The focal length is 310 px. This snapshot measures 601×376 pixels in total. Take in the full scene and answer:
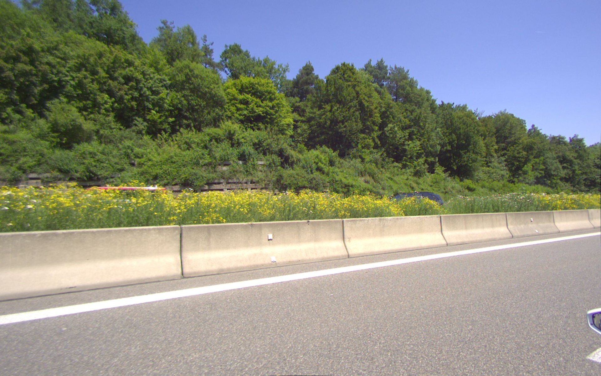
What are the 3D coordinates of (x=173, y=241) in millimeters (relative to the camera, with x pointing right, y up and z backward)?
(-2179, -819, -5178)

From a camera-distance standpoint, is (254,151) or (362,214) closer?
(362,214)

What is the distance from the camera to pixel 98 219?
5106 millimetres

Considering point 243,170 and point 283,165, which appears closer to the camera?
point 243,170

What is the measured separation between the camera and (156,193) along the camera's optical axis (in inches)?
235

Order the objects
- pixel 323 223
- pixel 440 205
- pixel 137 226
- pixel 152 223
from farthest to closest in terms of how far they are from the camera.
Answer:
1. pixel 440 205
2. pixel 323 223
3. pixel 152 223
4. pixel 137 226

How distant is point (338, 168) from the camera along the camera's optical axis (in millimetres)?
38313

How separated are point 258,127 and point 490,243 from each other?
1361 inches

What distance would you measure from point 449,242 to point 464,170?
182 feet

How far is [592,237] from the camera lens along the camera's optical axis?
10.2m

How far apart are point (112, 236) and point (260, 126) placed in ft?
96.6

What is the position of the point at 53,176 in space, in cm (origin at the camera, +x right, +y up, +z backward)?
(-1817, 98, -2250)

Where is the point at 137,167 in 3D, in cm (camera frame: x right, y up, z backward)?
(-1351, 180, -2521)

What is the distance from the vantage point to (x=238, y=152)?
100ft

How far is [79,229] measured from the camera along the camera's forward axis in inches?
180

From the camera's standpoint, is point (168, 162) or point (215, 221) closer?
point (215, 221)

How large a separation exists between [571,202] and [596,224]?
1.65 meters

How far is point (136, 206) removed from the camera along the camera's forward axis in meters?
5.54

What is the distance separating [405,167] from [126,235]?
1878 inches

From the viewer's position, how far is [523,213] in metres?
11.3

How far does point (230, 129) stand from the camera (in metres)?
30.5

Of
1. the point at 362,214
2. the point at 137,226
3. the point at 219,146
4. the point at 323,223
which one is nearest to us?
the point at 137,226

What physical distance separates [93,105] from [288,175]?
18960 mm
